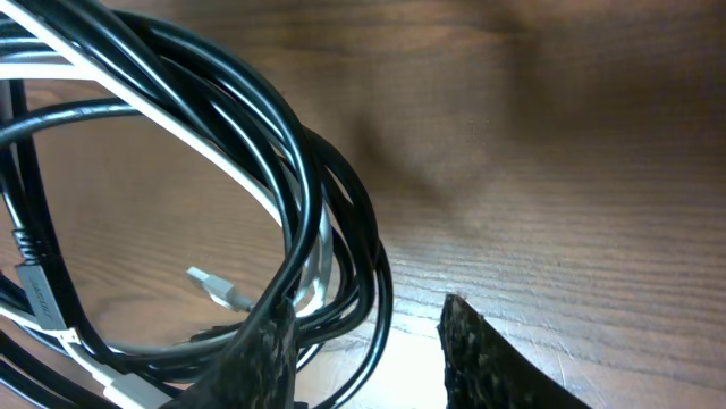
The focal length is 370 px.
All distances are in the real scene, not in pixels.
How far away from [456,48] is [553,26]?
50 millimetres

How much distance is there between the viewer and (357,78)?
0.783 ft

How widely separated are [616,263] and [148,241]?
1.115 feet

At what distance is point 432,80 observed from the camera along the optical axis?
0.22m

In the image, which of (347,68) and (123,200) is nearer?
(347,68)

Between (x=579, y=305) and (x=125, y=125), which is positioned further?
(x=125, y=125)

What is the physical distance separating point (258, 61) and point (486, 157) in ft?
0.59

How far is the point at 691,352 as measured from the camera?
165 mm

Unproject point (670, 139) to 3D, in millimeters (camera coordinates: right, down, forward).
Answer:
(145, -30, 170)

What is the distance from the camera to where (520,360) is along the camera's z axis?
0.209ft

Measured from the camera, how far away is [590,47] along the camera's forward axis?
0.18 m

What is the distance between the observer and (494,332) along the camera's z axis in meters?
0.07

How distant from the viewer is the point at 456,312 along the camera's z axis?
3.41 inches

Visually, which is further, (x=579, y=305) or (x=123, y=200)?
(x=123, y=200)

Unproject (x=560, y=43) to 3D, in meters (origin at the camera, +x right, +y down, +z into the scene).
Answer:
(0.105, -0.083, 0.190)

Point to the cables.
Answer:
[294, 170]

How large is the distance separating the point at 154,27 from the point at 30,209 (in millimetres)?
64

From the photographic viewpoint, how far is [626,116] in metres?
0.18
